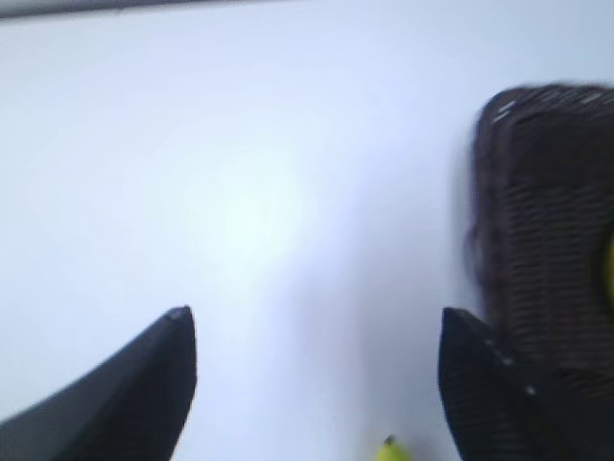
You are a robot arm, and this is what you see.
In terms of distance to the camera, between the point at (383, 303) and the point at (84, 432) the larger belongs to the point at (383, 303).
From the viewpoint of this photo, the point at (364, 60) is 0.32 m away.
The point at (515, 394) is at a depth of 0.08 m.
The range from the camera to the point at (548, 136) is 0.29 m.
The point at (91, 356) has a depth from the camera of 0.31 m.
The range from the camera to the point at (267, 141) is 0.32 m.
